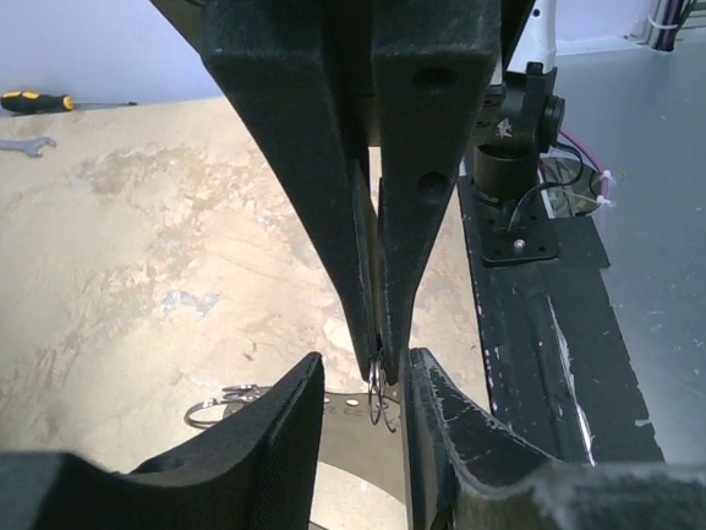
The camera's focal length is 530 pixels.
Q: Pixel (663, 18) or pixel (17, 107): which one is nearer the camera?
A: Pixel (663, 18)
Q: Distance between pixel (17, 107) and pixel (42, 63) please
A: 7.9 centimeters
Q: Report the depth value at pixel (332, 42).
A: 9.4 centimeters
